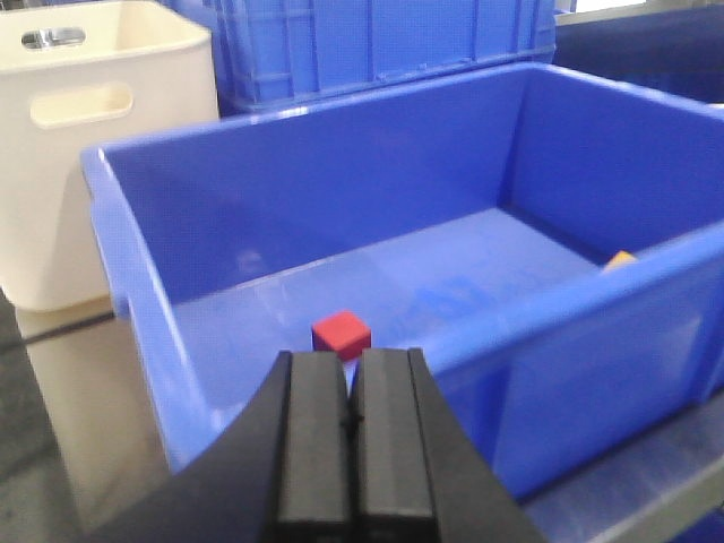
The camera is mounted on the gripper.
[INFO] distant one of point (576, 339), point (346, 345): Point (346, 345)
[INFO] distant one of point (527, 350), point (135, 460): Point (135, 460)
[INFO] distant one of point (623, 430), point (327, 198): Point (327, 198)
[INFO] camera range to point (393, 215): 60.7 centimetres
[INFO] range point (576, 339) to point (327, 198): 32.2 centimetres
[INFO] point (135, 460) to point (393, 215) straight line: 34.7 centimetres
